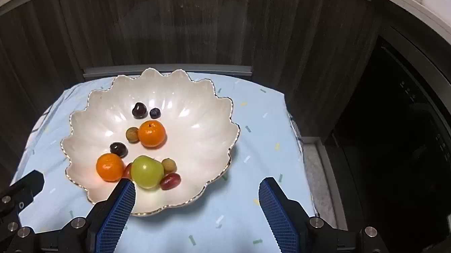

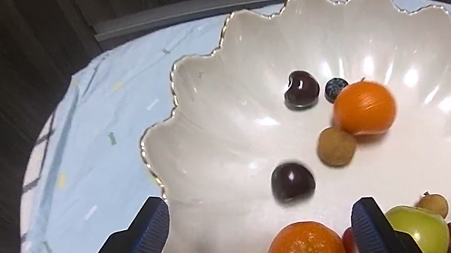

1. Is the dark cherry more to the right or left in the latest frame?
Right.
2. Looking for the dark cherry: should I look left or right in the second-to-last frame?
Left.
